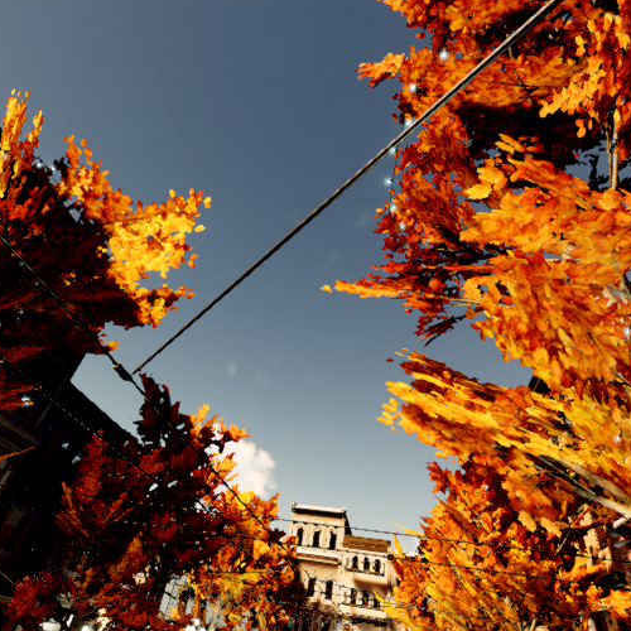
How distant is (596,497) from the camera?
157 inches

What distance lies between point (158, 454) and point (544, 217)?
1289cm

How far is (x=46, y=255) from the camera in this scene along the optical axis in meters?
7.10

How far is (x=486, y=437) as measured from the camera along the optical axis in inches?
178

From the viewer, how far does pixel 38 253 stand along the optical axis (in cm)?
693

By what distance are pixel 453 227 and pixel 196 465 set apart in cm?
1181

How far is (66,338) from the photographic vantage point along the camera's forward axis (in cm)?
930

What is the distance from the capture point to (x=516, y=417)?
16.5 feet

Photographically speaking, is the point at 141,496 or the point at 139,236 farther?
the point at 141,496

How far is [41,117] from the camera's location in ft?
24.6

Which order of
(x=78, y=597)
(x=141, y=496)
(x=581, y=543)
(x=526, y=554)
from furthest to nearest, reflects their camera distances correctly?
1. (x=581, y=543)
2. (x=141, y=496)
3. (x=78, y=597)
4. (x=526, y=554)

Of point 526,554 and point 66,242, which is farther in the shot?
point 526,554

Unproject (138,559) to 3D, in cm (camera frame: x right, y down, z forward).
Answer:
(-540, 741, 1225)

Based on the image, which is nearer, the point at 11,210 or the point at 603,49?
the point at 603,49

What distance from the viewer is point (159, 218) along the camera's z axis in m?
7.96

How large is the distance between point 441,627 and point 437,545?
19.4 feet

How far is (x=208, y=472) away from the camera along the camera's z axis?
17.7m

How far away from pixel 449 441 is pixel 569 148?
8.46 metres

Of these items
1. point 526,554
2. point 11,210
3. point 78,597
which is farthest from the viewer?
point 78,597

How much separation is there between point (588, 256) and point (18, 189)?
911cm

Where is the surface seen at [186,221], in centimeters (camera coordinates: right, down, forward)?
(-261, -190, 801)

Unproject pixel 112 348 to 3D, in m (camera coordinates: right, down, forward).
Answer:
(-5.16, 0.84, 10.13)

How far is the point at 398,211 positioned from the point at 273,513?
19963 mm
